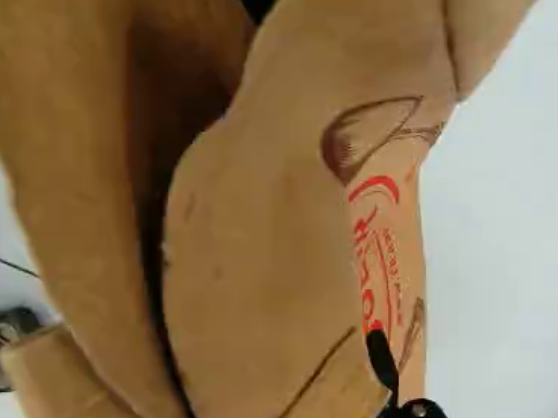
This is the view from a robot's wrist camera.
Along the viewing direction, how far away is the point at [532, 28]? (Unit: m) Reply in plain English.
The point at [532, 28] lies at roughly 0.994 m from the camera.
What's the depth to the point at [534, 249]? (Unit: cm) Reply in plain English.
The camera is separated from the point at [534, 249] by 115.0 cm.
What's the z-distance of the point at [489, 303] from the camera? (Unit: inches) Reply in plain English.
From the viewpoint of this photo, the point at [489, 303] is 48.5 in away.
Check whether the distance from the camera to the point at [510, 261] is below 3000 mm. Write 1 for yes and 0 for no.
1
